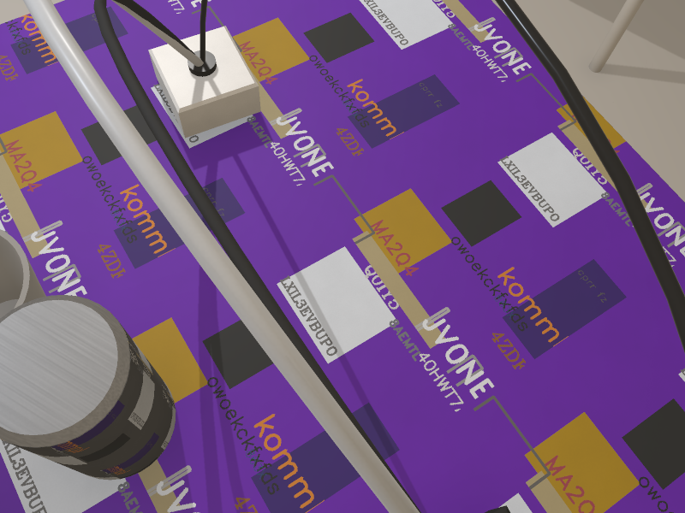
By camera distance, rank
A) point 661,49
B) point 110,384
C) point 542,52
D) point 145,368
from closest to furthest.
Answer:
point 542,52 < point 110,384 < point 145,368 < point 661,49

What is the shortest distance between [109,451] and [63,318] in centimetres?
7.0

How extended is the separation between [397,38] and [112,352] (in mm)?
357

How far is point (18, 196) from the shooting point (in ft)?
1.446

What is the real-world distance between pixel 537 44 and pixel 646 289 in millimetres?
335

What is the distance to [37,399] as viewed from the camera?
10.42 inches

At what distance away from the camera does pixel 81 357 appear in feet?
0.896

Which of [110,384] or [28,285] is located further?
[28,285]

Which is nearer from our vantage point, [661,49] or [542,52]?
[542,52]

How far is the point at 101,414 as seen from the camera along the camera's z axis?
0.874 feet

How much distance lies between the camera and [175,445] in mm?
377

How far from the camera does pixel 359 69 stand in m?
0.505

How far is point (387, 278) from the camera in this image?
431 millimetres

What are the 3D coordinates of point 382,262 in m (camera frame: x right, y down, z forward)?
(0.027, 0.004, 0.435)

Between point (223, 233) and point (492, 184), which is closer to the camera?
point (223, 233)

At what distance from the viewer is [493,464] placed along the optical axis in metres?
0.383

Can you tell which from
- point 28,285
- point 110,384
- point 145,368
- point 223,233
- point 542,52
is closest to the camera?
point 542,52

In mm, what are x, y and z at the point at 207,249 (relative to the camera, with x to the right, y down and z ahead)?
(-29, -2, 142)

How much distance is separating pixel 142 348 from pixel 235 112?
180mm

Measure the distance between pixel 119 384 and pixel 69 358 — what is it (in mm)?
24

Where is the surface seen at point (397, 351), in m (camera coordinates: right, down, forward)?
(0.035, 0.060, 0.409)

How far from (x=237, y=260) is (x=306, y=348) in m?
0.035

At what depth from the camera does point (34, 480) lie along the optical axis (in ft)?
1.197
